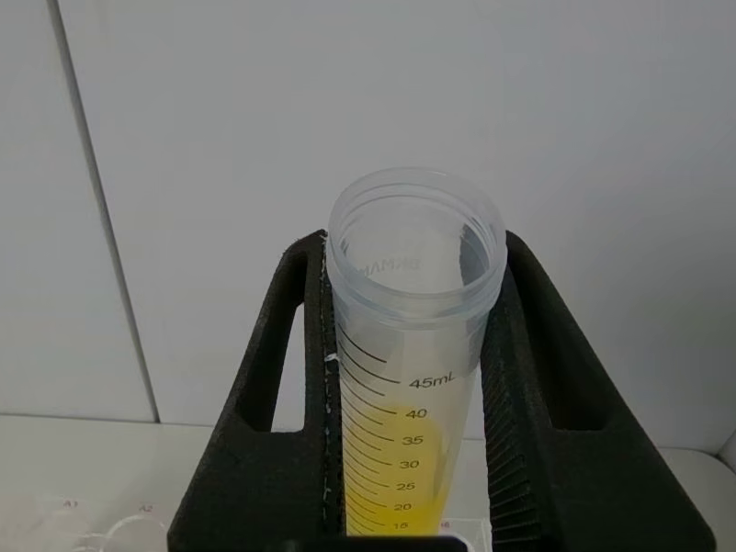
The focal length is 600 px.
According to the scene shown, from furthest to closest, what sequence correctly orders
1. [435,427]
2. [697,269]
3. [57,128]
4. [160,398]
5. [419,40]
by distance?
1. [160,398]
2. [697,269]
3. [57,128]
4. [419,40]
5. [435,427]

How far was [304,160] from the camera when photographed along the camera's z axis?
0.28 m

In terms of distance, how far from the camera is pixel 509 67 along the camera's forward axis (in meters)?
0.26

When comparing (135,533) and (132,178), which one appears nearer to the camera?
(132,178)

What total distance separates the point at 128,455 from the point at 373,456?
1.053 feet

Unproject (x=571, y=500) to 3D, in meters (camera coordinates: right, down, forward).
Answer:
(0.024, 0.027, 0.072)

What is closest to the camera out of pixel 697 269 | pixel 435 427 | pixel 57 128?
pixel 435 427

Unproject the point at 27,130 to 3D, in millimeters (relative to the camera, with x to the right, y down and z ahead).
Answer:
(-158, -67, 272)

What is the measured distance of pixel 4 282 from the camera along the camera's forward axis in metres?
0.33

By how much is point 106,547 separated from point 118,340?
0.12 metres

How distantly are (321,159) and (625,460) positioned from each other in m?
0.23

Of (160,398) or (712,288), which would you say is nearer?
(712,288)

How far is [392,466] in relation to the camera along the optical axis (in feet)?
0.43

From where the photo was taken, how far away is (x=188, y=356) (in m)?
0.37

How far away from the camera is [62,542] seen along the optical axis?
13.66 inches

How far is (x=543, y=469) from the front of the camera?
0.08m

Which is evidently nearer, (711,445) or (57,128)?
(57,128)

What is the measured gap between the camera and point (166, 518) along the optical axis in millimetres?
356

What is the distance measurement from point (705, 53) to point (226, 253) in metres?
0.24

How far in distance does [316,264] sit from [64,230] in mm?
241

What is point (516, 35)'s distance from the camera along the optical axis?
246 mm

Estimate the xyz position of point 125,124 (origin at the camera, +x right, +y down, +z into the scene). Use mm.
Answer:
(-111, -69, 270)
